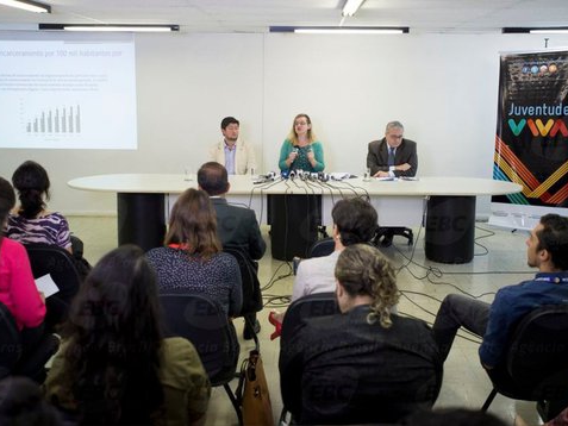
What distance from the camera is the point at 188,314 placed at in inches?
81.2

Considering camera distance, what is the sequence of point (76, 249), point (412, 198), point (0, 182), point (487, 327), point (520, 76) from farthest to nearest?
1. point (520, 76)
2. point (412, 198)
3. point (76, 249)
4. point (0, 182)
5. point (487, 327)

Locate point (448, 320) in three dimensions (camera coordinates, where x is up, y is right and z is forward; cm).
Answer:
(-51, 78, 266)

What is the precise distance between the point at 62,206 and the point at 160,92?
1.99 meters

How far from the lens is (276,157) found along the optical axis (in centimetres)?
708

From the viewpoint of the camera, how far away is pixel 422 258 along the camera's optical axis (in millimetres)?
5321

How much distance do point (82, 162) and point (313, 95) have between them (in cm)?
305

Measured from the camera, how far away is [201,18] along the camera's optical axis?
5.91 meters

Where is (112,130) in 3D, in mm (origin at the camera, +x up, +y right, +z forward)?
(1046, -2165, 7134)

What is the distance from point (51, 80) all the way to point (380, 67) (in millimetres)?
4050

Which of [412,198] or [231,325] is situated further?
[412,198]

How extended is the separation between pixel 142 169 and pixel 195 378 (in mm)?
5880

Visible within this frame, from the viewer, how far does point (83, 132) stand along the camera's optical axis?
712cm

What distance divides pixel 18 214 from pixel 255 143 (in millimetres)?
4252

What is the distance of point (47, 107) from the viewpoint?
7.03m

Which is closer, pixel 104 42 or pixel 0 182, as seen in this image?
pixel 0 182

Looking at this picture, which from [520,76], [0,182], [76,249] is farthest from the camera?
[520,76]

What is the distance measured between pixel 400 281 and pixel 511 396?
2.43 metres

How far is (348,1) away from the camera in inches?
194

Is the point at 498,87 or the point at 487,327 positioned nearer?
the point at 487,327

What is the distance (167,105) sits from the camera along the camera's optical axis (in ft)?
23.1

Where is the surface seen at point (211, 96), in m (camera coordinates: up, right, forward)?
(1.45, -0.90, 7.01)

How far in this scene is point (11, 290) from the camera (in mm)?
2189
